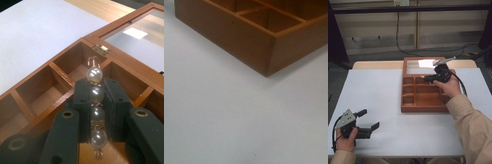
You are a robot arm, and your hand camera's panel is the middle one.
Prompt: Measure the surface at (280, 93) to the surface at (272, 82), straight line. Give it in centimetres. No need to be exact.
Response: 2 cm

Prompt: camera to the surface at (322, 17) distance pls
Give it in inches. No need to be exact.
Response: 11 in

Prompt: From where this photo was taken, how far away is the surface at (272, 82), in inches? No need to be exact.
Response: 9 in

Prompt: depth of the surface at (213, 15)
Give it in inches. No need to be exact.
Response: 11 in

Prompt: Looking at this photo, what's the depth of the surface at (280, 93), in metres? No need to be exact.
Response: 0.23 m

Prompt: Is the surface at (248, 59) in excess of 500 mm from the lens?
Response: no

